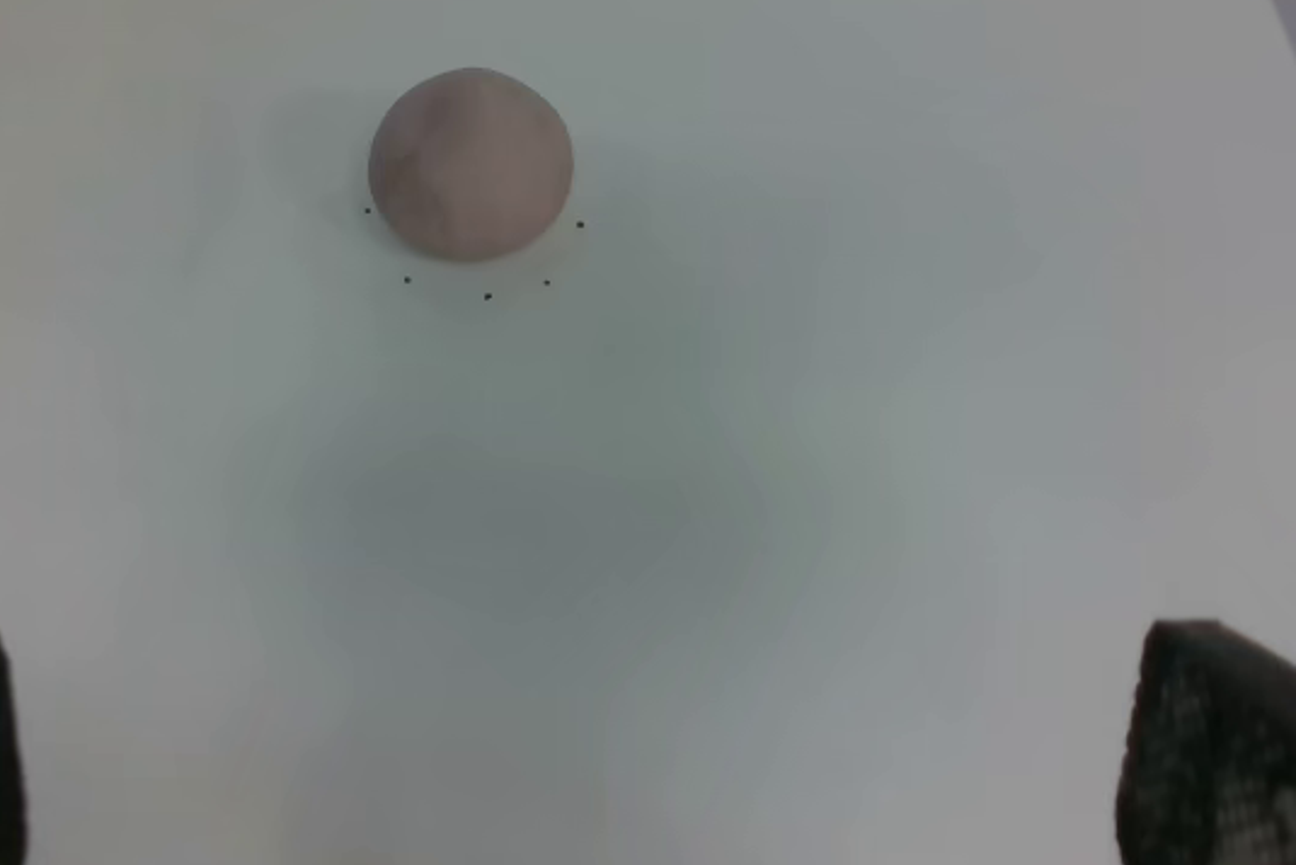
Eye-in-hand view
The real width of the peach is roughly 6.9 cm.
